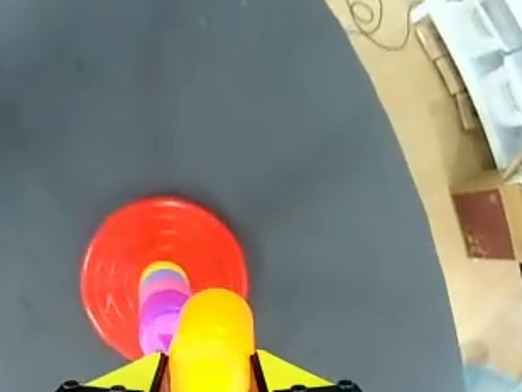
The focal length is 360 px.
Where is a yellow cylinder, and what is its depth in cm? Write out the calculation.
Location: (213, 347)
Edge pixels: (171, 351), (254, 351)
Span in pixels = 254 - 171 = 83 px
Real span ≈ 3.0 cm
Distance = focal length · real span / span in pixels = 360 · 3.0 / 83 = 13.0 cm
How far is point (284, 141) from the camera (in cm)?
39.1
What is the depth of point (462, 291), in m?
1.277
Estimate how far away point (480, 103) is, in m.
1.152
